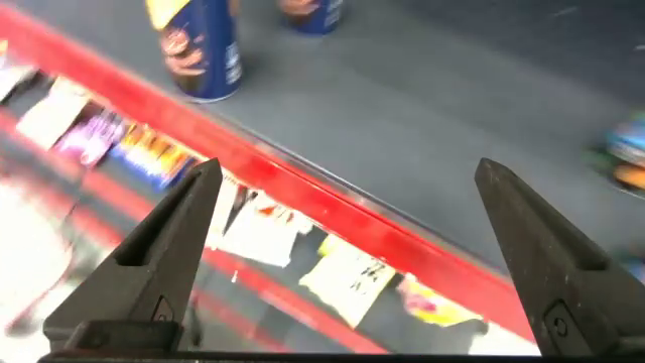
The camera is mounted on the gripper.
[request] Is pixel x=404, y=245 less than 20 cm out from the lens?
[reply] no
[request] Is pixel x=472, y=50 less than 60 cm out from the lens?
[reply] yes
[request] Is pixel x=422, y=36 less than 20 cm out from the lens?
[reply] no
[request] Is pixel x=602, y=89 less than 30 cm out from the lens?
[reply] no
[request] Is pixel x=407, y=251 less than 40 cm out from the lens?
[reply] yes
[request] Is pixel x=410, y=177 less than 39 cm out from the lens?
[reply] yes
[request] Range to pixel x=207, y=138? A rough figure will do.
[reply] approx. 30 cm
